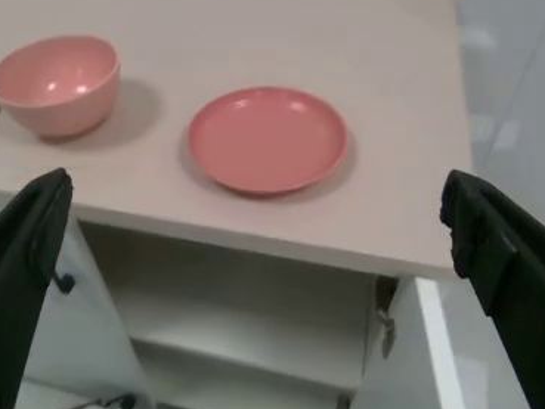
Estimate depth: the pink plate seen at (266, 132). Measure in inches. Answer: It's about 21 in away.
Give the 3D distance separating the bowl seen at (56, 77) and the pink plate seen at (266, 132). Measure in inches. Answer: Straight line: 11 in.
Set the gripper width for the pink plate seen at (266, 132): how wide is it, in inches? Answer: Best guess: 6 in.
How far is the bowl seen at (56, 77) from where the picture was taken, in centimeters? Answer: The bowl seen at (56, 77) sits about 59 cm away.
